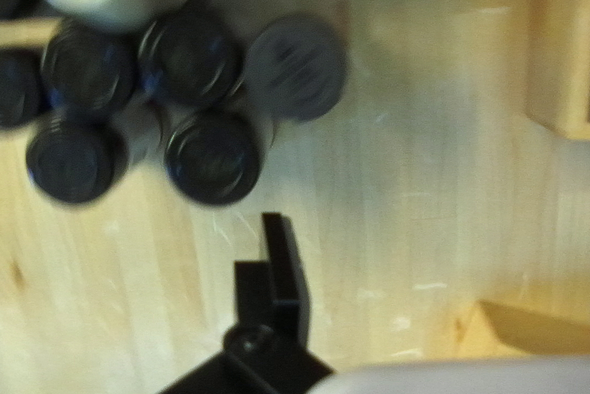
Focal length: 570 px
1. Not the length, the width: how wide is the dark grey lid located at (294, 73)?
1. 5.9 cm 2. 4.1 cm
2
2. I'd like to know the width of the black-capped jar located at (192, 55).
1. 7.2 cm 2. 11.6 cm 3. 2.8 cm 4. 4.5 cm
4
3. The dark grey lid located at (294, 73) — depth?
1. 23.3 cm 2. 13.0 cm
1
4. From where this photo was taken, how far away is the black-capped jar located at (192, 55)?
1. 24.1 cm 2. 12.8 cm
1
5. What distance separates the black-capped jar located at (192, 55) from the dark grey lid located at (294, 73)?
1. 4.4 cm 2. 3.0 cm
1
